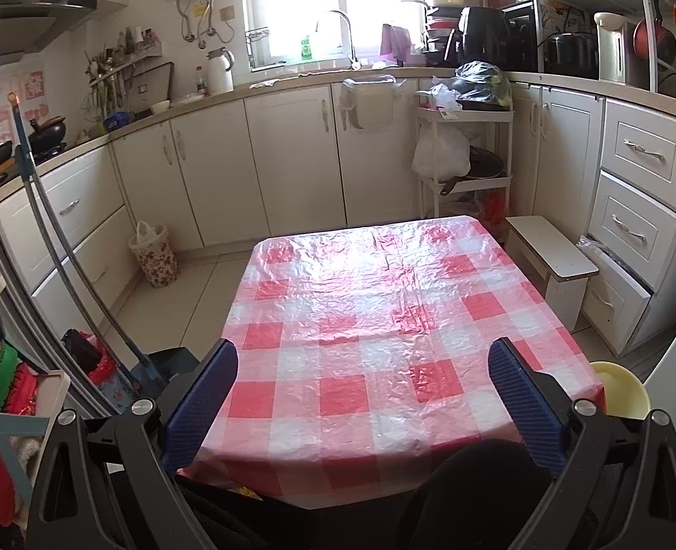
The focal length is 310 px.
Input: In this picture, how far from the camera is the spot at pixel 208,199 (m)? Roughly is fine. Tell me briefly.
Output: Around 1.4 m.
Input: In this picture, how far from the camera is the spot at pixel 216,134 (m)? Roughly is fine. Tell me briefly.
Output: Around 1.2 m.
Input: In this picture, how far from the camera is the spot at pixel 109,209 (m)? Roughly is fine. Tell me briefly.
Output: Around 1.2 m.
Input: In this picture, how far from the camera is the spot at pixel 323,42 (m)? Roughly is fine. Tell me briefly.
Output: Around 1.4 m.
